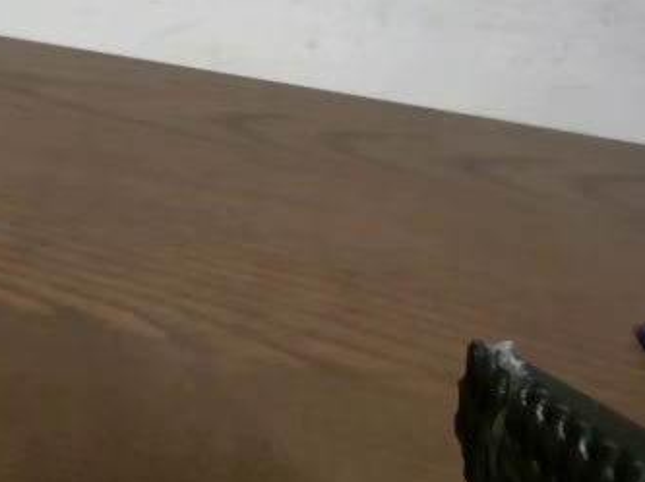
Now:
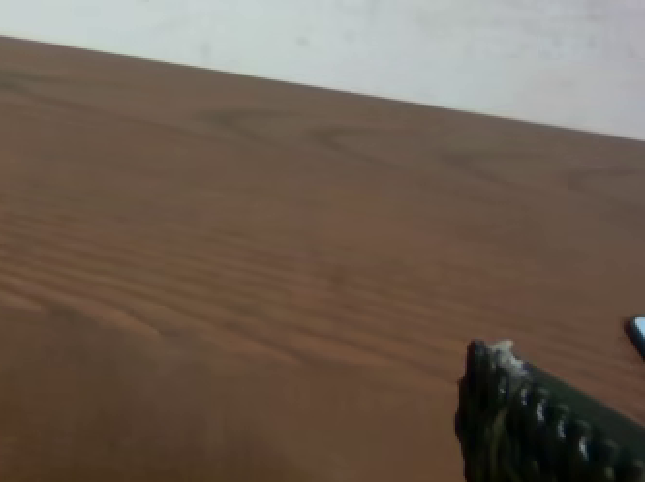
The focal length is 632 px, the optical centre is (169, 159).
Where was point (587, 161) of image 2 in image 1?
[598, 166]
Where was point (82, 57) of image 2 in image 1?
[91, 59]
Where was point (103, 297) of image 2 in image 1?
[111, 299]
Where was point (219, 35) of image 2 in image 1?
[228, 38]
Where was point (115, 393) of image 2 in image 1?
[123, 396]
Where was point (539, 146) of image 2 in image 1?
[549, 151]
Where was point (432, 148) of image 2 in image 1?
[442, 152]
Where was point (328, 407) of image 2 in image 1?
[336, 412]
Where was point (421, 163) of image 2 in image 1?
[430, 167]
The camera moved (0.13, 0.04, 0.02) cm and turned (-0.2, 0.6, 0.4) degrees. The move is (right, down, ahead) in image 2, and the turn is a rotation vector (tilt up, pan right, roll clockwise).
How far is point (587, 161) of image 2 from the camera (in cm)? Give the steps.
Same point in image 1: (598, 166)
Lens distortion: small
With the camera's turn undone = (598, 166) rotated by (0.2, -0.6, -0.4) degrees = (588, 161)
Shift in x = 588 - 587 = 1 px, too small to triangulate
Depth ~ 53.7 cm
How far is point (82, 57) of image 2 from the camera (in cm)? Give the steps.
Same point in image 1: (91, 59)
Lens distortion: small
With the camera's turn undone = (91, 59) rotated by (0.2, -0.6, -0.4) degrees = (84, 57)
Shift in x = 84 - 82 = 2 px, too small to triangulate
Depth ~ 61.5 cm
